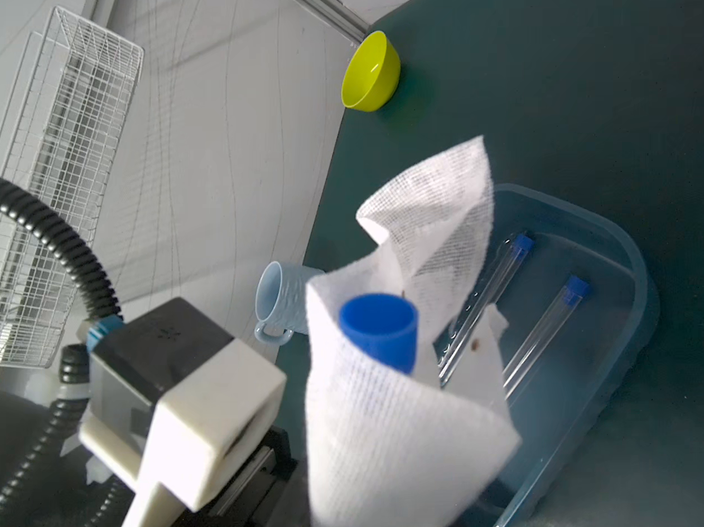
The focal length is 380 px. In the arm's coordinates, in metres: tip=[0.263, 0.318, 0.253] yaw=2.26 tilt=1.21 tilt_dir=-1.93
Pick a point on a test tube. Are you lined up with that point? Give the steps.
Test tube: pixel (574, 291)
Spot straight below the gripper: (679, 478)
Gap right in the image ≈ -0.025 m
Gap up in the image ≈ 0.120 m
Image right, in the arm's axes = (cos(yaw), sin(yaw)) = (cos(2.26), sin(2.26)) = (-0.636, 0.772)
Image up, in the arm's axes = (-sin(yaw), cos(yaw)) = (-0.772, -0.636)
Move = gap right × image right + gap up × image up = -0.025 × (-0.636, 0.772) + 0.120 × (-0.772, -0.636) = (-0.077, -0.096) m
Target = tip + move = (0.263, 0.318) + (-0.077, -0.096) = (0.186, 0.222) m
Distance to move = √((-0.077)² + (-0.096)²) = 0.123 m
Lined up (within 0.02 m)? 0.123 ≥ 0.02, so no
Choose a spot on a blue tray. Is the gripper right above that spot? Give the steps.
Blue tray: pixel (585, 362)
Spot straight below the gripper: (679, 478)
Gap right in the image ≈ -0.033 m
Gap up in the image ≈ 0.070 m
Image right, in the arm's axes = (cos(yaw), sin(yaw)) = (cos(2.26), sin(2.26)) = (-0.636, 0.772)
Image up, in the arm's axes = (-sin(yaw), cos(yaw)) = (-0.772, -0.636)
Move = gap right × image right + gap up × image up = -0.033 × (-0.636, 0.772) + 0.070 × (-0.772, -0.636) = (-0.033, -0.070) m
Target = tip + move = (0.263, 0.318) + (-0.033, -0.070) = (0.230, 0.248) m
Distance to move = √((-0.033)² + (-0.070)²) = 0.077 m
Lined up (within 0.02 m)? 0.077 ≥ 0.02, so no
